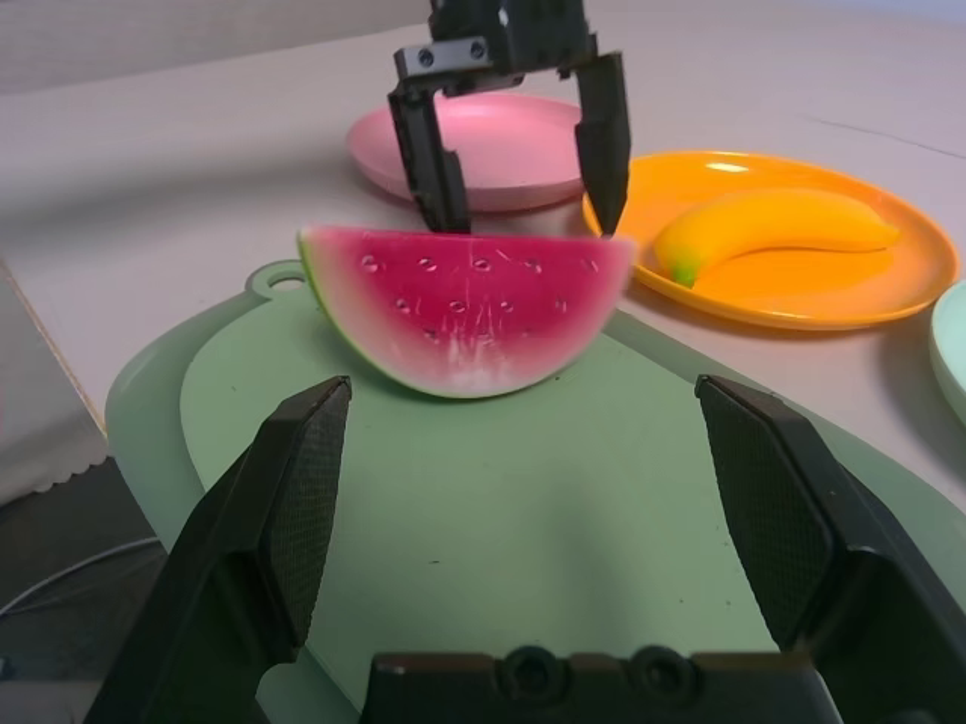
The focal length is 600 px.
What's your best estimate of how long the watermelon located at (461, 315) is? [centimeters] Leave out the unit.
11
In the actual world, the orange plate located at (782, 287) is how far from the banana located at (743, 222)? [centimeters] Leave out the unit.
4
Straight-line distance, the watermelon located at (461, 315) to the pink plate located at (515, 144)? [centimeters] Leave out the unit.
26
